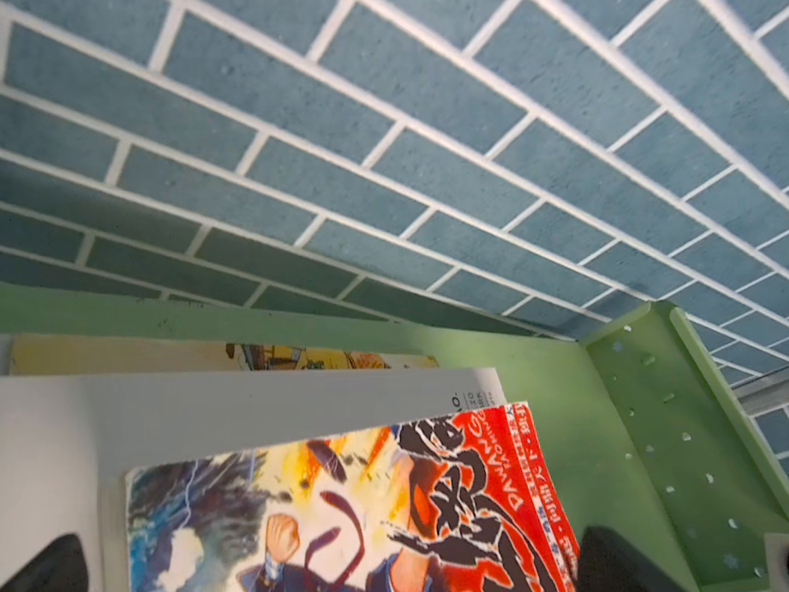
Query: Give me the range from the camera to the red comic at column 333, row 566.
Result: 16.4cm or so.
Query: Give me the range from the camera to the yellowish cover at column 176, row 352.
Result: 21.8cm or so.
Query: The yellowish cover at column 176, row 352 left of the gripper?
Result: yes
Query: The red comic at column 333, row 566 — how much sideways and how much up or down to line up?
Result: 0.2cm right and 6.9cm down should do it.
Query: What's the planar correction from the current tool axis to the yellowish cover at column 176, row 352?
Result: Move the gripper 6.5cm left and 4.3cm down.
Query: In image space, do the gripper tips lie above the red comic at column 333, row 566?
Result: Yes.
